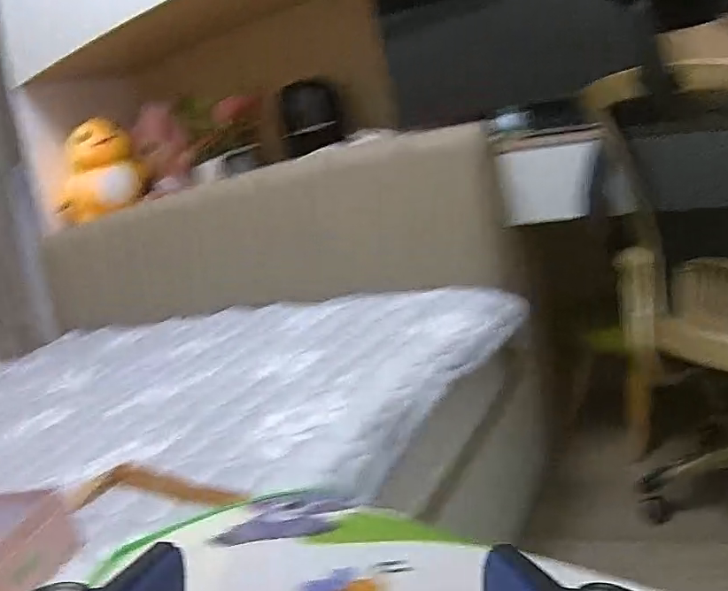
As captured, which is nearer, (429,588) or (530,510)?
(429,588)

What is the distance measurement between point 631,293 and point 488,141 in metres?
0.422

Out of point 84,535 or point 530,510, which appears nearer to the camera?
point 84,535

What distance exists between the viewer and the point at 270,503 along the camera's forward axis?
2.014ft

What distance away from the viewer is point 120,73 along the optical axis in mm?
2211

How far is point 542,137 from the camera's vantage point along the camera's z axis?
1339mm

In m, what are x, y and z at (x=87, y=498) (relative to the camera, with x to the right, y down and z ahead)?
(-0.329, 0.233, 0.708)

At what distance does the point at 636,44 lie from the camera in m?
0.918

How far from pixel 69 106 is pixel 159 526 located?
1.896m

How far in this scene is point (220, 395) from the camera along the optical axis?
101.1 centimetres

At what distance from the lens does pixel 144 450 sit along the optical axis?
841mm

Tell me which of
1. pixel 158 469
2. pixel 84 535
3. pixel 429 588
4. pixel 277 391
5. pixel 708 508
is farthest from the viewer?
pixel 708 508

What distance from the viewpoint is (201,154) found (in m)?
1.882

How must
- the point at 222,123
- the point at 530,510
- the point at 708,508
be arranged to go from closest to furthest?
the point at 708,508 → the point at 530,510 → the point at 222,123

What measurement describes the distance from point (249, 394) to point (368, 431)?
0.853 ft

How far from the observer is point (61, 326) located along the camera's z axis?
6.509 ft

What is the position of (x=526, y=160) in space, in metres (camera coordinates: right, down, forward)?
(0.341, -0.292, 1.354)

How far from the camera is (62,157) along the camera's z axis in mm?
2043

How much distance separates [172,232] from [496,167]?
2.820ft

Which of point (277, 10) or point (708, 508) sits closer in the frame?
point (708, 508)

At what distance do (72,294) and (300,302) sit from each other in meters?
0.840

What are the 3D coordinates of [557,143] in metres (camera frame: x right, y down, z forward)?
(0.399, -0.324, 1.314)

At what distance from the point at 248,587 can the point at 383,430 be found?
366 millimetres
